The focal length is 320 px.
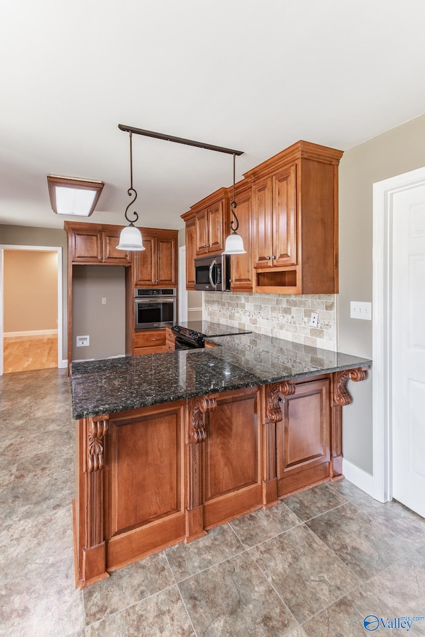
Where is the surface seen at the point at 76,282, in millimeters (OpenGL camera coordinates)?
(-2397, 630, -5668)

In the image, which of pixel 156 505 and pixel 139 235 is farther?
pixel 139 235

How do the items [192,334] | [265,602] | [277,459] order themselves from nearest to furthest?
[265,602], [277,459], [192,334]

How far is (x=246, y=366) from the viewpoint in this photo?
2037mm

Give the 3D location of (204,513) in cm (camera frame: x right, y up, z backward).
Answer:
(-5, -116, -191)

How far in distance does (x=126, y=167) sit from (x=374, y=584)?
3140mm

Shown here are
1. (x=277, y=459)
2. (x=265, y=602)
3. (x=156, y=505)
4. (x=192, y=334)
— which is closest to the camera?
(x=265, y=602)

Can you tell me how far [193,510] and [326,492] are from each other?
101 cm

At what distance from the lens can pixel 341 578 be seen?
5.20 feet

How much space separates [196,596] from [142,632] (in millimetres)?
275

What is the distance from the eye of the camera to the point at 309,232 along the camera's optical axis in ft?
7.53

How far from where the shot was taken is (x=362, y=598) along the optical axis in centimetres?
148

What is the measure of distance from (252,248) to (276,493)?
193 centimetres

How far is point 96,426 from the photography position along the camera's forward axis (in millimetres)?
1466

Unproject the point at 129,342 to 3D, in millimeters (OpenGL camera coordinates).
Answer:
(-1473, -423, -5703)

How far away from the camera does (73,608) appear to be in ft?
4.74

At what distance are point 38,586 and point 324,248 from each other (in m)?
2.58

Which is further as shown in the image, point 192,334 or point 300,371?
point 192,334

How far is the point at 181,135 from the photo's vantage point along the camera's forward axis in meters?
2.11

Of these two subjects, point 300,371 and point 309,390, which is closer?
point 300,371

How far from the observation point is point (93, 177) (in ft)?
9.52

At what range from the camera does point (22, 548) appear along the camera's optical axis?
180 centimetres

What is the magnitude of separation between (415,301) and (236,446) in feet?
4.69
